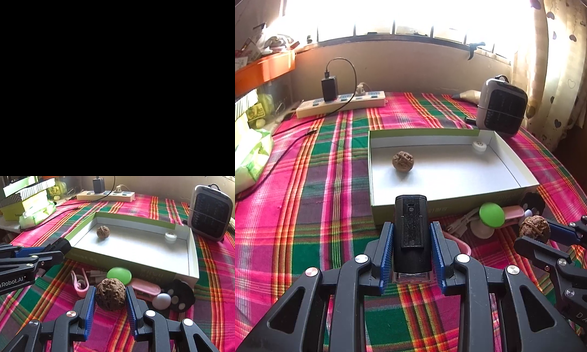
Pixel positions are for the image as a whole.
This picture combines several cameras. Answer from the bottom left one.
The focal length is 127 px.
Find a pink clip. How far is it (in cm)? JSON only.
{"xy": [80, 282], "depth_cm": 18.5}
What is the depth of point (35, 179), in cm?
46.5
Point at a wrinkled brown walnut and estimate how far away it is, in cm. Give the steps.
Position in the image: (111, 294)
Endpoints: (95, 293), (126, 295)
Span in pixels = √((126 − 95)² + (295 − 293)²) = 31 px
Actual span ≈ 2.7 cm
Depth = focal length × actual span ÷ span in pixels = 127 × 2.7 ÷ 31 = 11.1 cm
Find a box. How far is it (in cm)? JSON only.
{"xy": [134, 218], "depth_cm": 28.2}
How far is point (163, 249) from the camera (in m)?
0.240
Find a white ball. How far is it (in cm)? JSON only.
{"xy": [161, 301], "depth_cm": 14.5}
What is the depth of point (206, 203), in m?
0.214
